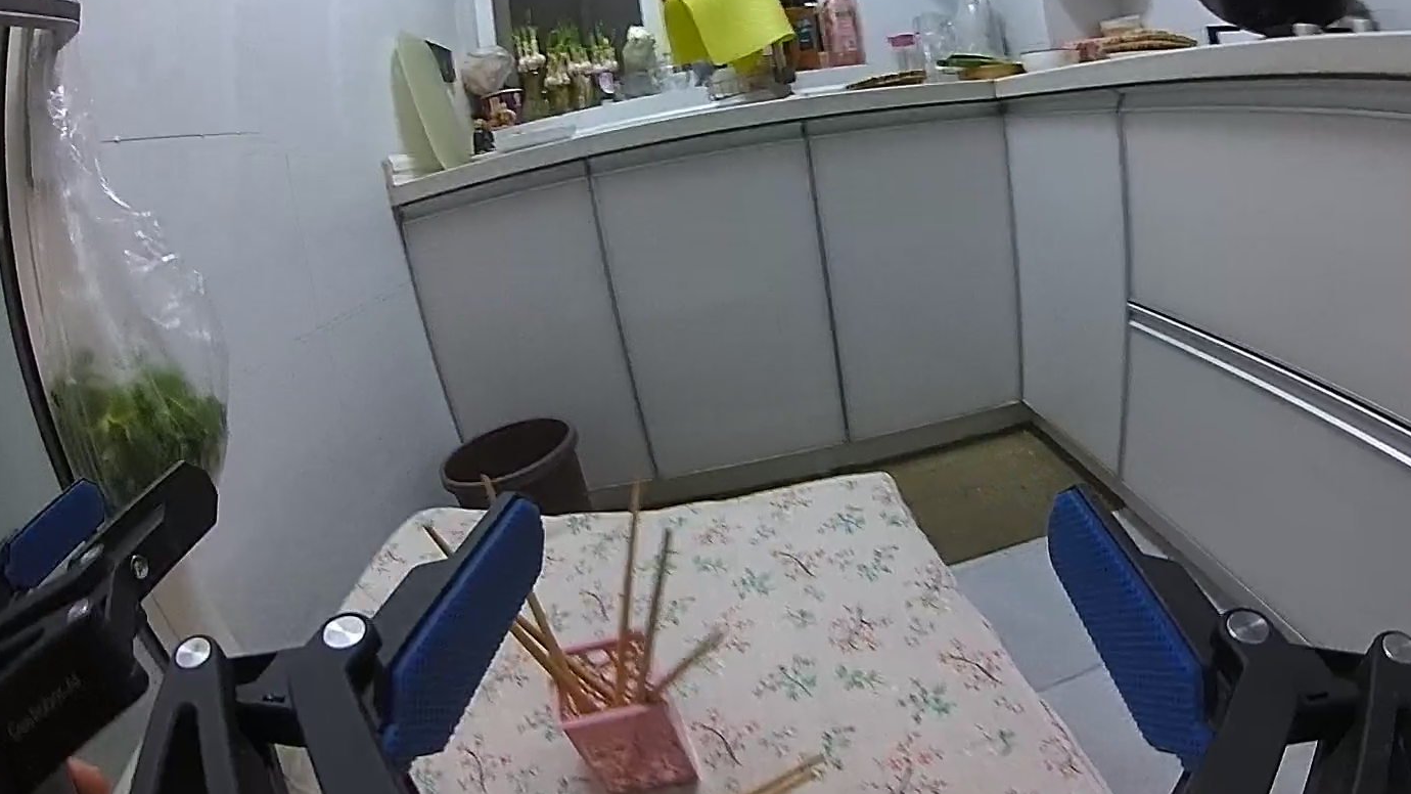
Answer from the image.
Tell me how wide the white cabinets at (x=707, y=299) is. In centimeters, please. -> Around 39.9cm, I'd say.
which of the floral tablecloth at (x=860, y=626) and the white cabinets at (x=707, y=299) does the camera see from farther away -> I think the white cabinets.
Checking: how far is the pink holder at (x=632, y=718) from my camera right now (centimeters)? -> About 32.2cm from the camera.
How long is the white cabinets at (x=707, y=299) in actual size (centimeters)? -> Estimated 60.1cm.
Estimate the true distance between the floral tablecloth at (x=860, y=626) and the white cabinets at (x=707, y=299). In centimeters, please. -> About 78.1cm apart.
